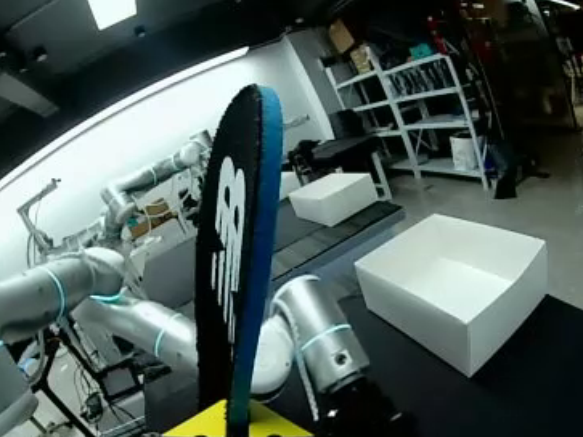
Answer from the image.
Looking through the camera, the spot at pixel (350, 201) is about 157.0cm away.
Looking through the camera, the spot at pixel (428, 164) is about 411.2cm away.
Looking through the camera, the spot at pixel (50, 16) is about 225.7cm away.
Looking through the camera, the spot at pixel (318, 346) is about 48.0cm away.
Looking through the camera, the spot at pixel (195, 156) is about 154.2cm away.
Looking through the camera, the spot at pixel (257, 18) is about 459.7cm away.
